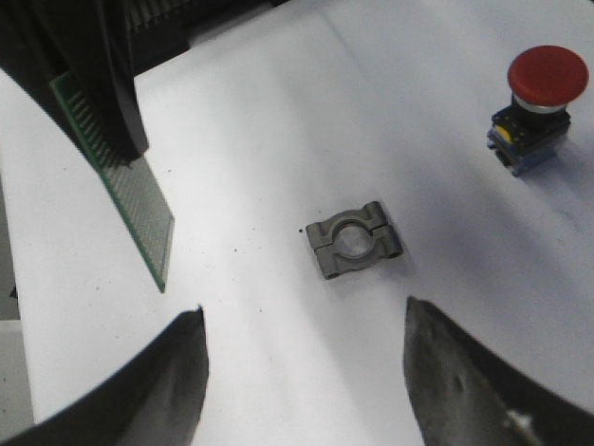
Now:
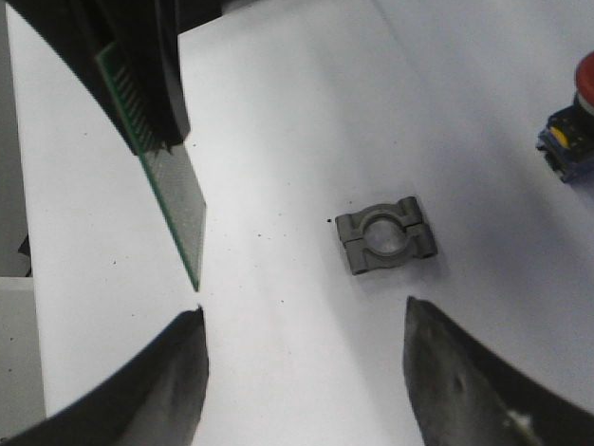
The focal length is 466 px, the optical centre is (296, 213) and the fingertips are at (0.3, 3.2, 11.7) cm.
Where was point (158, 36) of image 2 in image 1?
[108, 57]
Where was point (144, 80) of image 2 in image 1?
[100, 103]
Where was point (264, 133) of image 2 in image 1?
[234, 154]
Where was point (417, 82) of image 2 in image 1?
[375, 95]
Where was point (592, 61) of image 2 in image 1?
[521, 61]
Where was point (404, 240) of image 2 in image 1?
[371, 242]
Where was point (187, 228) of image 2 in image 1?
[151, 237]
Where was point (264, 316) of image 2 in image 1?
[244, 326]
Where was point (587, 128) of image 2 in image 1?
[527, 123]
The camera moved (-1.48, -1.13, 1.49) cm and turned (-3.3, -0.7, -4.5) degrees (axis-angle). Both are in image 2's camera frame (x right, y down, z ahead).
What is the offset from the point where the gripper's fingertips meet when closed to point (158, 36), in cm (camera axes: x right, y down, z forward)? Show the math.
In image 1: (108, 57)
Lens distortion: small
Corrected for the turn = (108, 57) rotated by (3.3, 0.7, 4.5) degrees = (125, 13)
Parallax in x = 125 − 158 = -33 px
Pixels from centre = 125 − 296 = -171 px
Depth = (focal length × move right − pixels from centre × move ahead) ÷ parallax = (466 × (-1.48) − (-171) × 1.49) ÷ (-33) = (-689.68 − (-254.79)) ÷ (-33) = -434.89 ÷ (-33) = 13.2 cm
Right of the camera ≈ -3.8 cm
Down from the camera ≈ -4.9 cm
From the fingertips = (right, down, depth) − fingertips = (-3.8, -4.9, 13.2) − (0.3, 3.2, 11.7) = (-4.1, -8.1, 1.5) cm
Would the fingertips close on that exact spot? no
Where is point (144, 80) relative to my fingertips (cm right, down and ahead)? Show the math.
In image 1: (100, 103)
Lens distortion: small
Corrected for the turn = (100, 103) rotated by (3.3, 0.7, 4.5) degrees = (114, 60)
Parallax in x = 114 − 144 = -30 px
Pixels from centre = 114 − 296 = -182 px
Depth = (focal length × move right − pixels from centre × move ahead) ÷ parallax = (466 × (-1.48) − (-182) × 1.49) ÷ (-30) = (-689.68 − (-271.18)) ÷ (-30) = -418.5 ÷ (-30) = 13.9 cm
Right of the camera = (x − centre x) × depth ÷ focal length = (144 − 296) × 13.9 ÷ 466 = -4.5 cm
Down from the camera = (y − centre y) × depth ÷ focal length = (80 − 213) × 13.9 ÷ 466 = -4.0 cm
From the fingertips = (right, down, depth) − fingertips = (-4.5, -4.0, 13.9) − (0.3, 3.2, 11.7) = (-4.8, -7.2, 2.2) cm
Would the fingertips close on that exact spot? no
